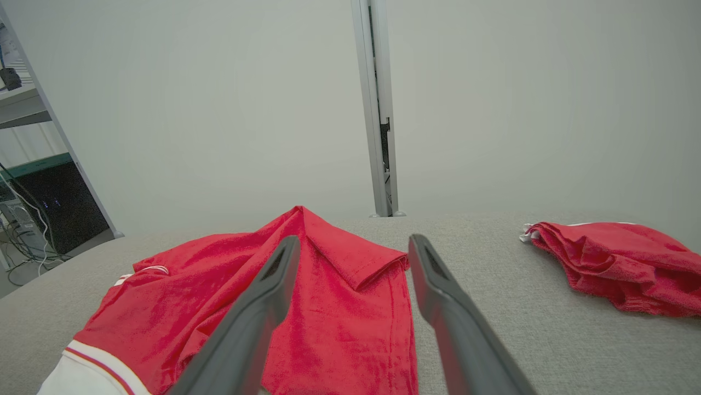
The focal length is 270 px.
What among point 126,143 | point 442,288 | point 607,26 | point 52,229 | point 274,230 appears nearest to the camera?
point 442,288

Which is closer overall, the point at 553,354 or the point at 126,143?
the point at 553,354

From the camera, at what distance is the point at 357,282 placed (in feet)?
0.91

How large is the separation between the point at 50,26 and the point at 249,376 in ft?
3.81

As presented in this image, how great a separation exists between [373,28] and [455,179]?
41.9 cm

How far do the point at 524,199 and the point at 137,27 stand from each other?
1.10 metres

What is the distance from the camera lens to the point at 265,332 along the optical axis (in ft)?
0.24

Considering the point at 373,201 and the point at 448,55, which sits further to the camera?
the point at 373,201

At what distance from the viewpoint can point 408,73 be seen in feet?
2.10

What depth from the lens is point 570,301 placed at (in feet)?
0.80

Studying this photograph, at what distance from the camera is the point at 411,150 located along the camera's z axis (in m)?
0.71

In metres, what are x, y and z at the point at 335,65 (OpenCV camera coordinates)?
(-0.033, -0.316, 0.653)

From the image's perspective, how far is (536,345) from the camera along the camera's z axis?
0.691 feet

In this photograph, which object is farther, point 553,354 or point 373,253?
point 373,253

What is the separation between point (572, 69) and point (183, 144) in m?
1.00

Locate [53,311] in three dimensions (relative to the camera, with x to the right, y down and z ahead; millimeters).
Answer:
(-390, 150, 341)

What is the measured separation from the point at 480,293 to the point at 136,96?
96.0 cm

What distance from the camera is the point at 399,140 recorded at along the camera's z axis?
704 mm

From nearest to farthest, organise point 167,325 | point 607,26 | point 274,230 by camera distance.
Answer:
point 167,325 < point 274,230 < point 607,26

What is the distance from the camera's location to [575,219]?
39.3cm

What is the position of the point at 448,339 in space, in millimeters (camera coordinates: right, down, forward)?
(24, 34, 66)

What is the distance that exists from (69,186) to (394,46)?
206.2 cm

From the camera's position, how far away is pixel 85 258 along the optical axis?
502 millimetres
